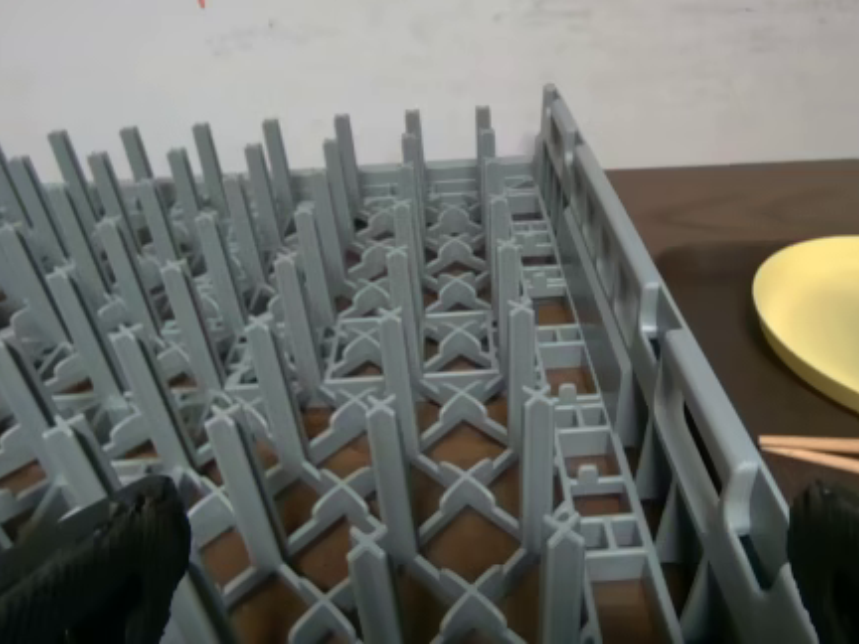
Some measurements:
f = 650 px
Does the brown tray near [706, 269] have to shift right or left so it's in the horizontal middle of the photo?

left

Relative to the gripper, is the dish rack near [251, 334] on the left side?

yes

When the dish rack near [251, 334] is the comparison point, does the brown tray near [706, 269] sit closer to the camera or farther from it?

farther

